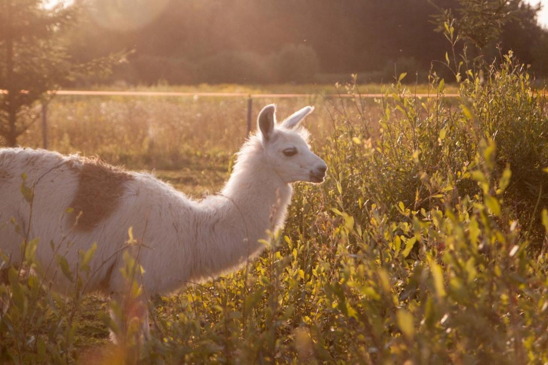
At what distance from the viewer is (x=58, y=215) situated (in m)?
3.44

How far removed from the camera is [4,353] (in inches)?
102

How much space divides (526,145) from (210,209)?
8.21 feet

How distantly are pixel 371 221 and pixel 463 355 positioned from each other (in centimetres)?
113

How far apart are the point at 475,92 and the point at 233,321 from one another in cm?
274

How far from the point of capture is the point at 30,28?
8.87 metres

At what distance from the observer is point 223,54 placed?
34.7 m

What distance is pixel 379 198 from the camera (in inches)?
110

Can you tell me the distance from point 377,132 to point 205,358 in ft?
15.2

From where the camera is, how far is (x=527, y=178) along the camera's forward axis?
4.32 metres

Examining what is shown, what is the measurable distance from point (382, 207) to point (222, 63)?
3245cm

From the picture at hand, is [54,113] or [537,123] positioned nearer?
[537,123]

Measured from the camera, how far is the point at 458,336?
215 centimetres

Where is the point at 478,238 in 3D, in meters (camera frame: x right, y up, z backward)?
(1.13, -0.31, -3.00)

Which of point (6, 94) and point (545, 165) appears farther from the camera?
point (6, 94)

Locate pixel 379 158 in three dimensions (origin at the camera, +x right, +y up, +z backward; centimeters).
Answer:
(91, 21, -471)

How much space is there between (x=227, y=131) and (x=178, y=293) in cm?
806

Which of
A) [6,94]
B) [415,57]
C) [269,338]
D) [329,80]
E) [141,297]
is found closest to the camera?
[269,338]

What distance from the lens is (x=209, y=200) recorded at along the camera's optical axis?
12.8 feet

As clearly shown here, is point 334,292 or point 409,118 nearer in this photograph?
point 334,292

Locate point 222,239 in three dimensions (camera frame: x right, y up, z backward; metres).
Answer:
(-0.35, -0.38, -3.64)

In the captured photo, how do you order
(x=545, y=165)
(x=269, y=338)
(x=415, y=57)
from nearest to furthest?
(x=269, y=338) < (x=545, y=165) < (x=415, y=57)

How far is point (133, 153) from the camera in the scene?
437 inches
